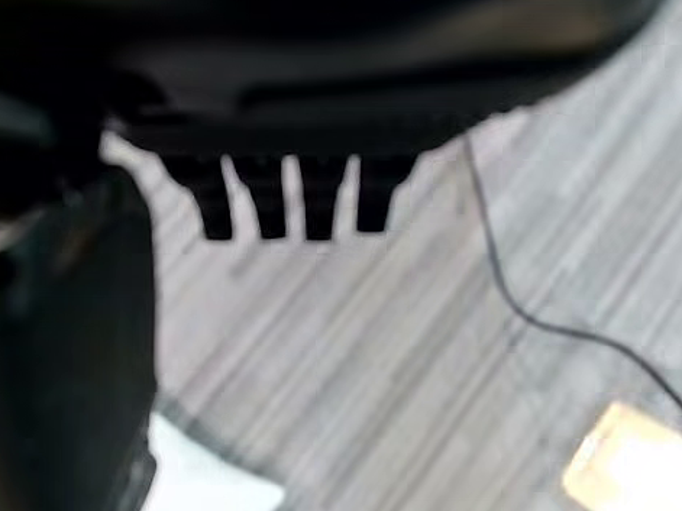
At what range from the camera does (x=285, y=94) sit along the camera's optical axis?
0.203 feet

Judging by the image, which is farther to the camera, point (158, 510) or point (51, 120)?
point (158, 510)

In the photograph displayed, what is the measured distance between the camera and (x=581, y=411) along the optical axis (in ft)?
1.647

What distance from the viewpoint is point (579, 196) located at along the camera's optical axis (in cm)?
59.0

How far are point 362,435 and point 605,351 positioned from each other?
11.77 inches

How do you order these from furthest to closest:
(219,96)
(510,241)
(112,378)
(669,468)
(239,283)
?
(239,283), (510,241), (669,468), (112,378), (219,96)

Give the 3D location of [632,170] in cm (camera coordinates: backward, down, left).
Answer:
(-58.2, -11.1, -37.3)

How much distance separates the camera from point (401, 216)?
0.655m

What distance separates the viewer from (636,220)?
55.8 cm

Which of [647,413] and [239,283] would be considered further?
[239,283]

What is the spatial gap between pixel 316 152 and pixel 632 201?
61.2cm

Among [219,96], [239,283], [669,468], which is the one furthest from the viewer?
[239,283]

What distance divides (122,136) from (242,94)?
0.085 feet

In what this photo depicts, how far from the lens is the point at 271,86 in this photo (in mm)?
60

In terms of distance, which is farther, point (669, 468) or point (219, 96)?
point (669, 468)

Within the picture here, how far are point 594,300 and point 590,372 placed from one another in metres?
0.085

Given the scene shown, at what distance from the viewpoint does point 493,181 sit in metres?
0.634

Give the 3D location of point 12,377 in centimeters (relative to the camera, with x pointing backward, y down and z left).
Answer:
(-7.2, 2.1, 5.6)

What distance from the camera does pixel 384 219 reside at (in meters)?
0.133

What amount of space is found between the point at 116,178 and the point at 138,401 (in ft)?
0.173

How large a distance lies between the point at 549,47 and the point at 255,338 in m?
0.632

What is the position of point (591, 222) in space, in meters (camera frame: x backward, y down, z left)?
(-0.573, -0.043, -0.316)

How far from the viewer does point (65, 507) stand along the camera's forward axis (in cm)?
8.9
